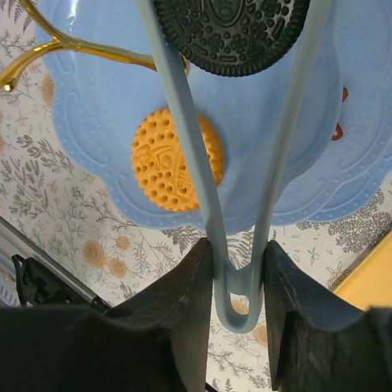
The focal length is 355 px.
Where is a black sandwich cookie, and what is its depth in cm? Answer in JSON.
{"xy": [234, 25], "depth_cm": 9.7}
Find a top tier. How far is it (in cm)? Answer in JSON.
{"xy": [254, 119], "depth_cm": 14.7}
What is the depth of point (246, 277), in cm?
13.7
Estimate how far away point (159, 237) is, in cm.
43.5
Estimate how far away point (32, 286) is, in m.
0.525
